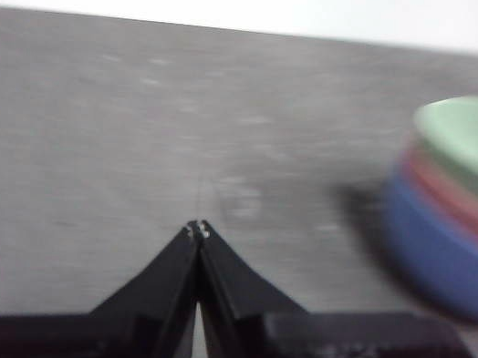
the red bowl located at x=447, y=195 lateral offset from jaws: Right by 140 mm
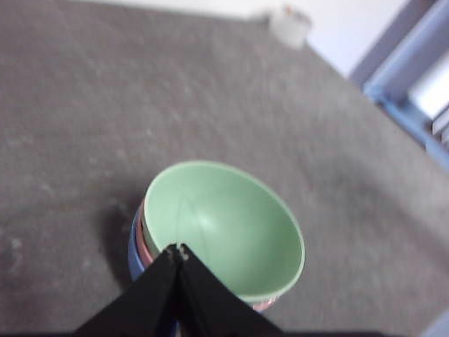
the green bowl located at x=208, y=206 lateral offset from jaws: Right by 35 mm
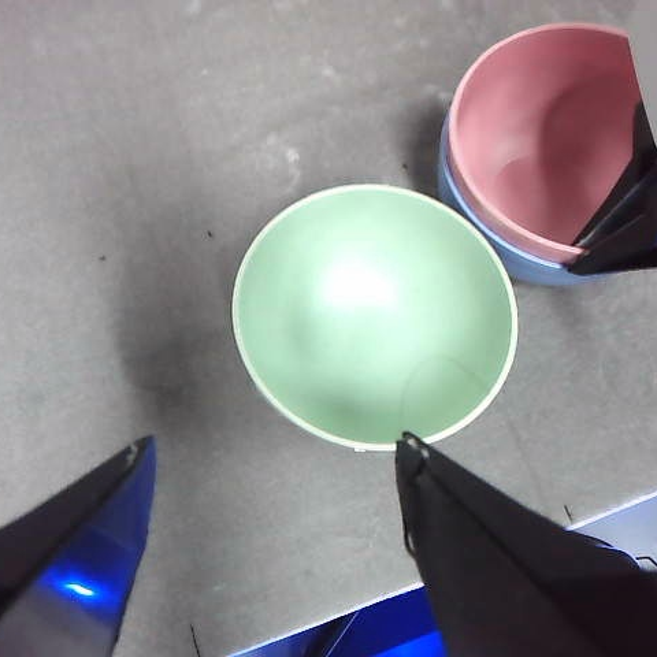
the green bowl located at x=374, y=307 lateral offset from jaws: Right by 62 mm
